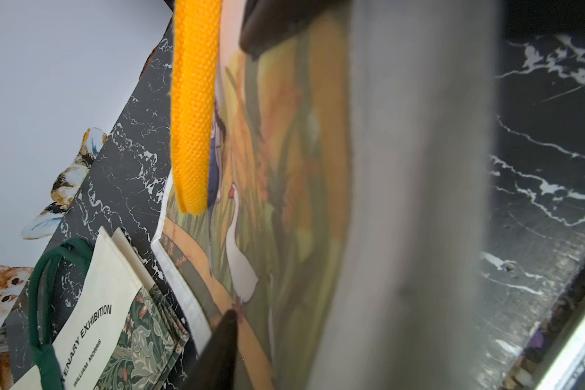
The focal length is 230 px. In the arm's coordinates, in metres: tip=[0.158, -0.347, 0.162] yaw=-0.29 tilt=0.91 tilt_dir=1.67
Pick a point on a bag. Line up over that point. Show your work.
Bag: pixel (110, 357)
Spot straight below the gripper: (345, 298)
Gap right in the picture ≈ -0.347 m
Gap up in the picture ≈ -0.083 m
Picture right, in the arm's axes = (cos(yaw), sin(yaw)) = (cos(-0.29), sin(-0.29)) = (0.958, -0.286)
Picture up, in the arm's axes = (-sin(yaw), cos(yaw)) = (0.286, 0.958)
Move = gap right * picture right + gap up * picture up = -0.347 * (0.958, -0.286) + (-0.083) * (0.286, 0.958) = (-0.356, 0.020) m
New position = tip + move = (0.158, -0.347) + (-0.356, 0.020) = (-0.198, -0.327) m
Distance to move = sqrt((-0.356)^2 + 0.020^2) = 0.357 m
Lined up to begin with (within 0.02 m)? 0.357 >= 0.02, so no
